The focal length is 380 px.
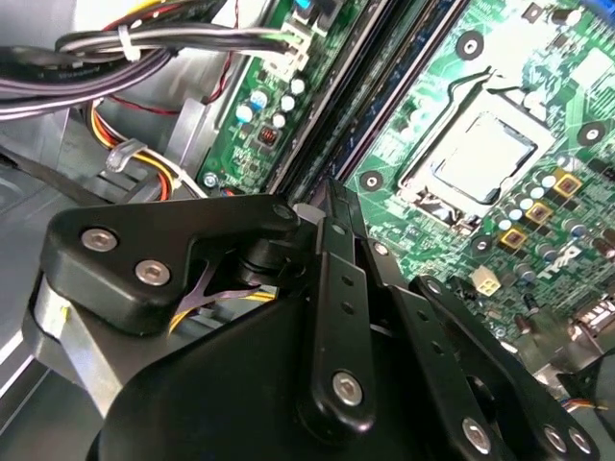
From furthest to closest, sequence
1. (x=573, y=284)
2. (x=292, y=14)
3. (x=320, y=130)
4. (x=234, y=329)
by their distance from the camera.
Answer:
(x=573, y=284) > (x=320, y=130) > (x=292, y=14) > (x=234, y=329)

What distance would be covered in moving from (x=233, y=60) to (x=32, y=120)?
0.088 meters

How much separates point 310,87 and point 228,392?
139 millimetres

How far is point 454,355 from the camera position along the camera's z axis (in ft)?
0.286

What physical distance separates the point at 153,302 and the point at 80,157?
0.441 feet

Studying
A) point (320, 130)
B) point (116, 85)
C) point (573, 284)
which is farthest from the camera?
point (573, 284)

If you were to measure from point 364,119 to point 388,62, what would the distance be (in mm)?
26

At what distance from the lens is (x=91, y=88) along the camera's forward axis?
128 mm

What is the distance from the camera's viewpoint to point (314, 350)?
69mm

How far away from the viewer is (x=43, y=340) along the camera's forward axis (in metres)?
0.080

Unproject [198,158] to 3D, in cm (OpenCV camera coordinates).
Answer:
(-5.8, -3.7, 20.4)

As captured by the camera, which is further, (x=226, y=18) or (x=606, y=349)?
(x=606, y=349)

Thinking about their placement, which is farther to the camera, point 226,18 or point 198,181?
point 198,181

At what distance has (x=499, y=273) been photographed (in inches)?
8.79

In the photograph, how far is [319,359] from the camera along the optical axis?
0.220 feet

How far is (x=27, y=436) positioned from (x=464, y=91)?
0.817 feet

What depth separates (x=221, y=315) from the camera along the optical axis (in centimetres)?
26.9

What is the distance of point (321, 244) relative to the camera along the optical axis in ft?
0.363

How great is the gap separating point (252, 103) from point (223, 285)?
0.325 ft

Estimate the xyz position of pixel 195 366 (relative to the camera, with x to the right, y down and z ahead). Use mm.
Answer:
(-18, 23, 63)

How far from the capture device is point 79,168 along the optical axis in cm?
17.0

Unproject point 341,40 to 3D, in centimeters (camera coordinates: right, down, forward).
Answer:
(1.5, -8.1, 16.5)

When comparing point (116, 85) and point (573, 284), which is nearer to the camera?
point (116, 85)
